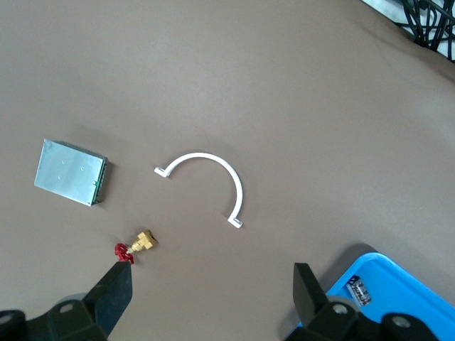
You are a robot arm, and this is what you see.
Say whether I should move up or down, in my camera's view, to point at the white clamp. up
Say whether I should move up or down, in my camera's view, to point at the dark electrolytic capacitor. down
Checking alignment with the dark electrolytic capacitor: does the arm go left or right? right
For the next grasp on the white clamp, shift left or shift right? left
